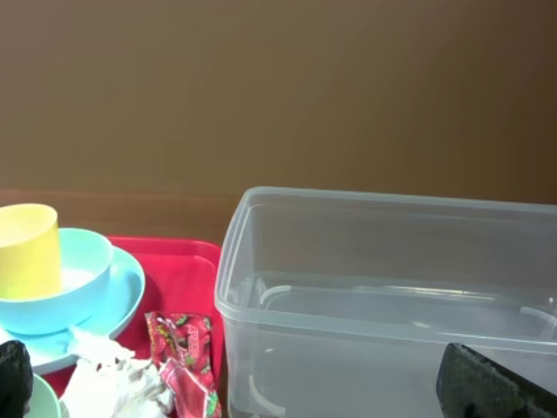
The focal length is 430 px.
[INFO] the white napkin z-depth: 10 inches.
[INFO] yellow cup (x, y): 9,247
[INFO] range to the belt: Not in this picture.
[INFO] line length point 456,211 to point 370,290: 4 inches.
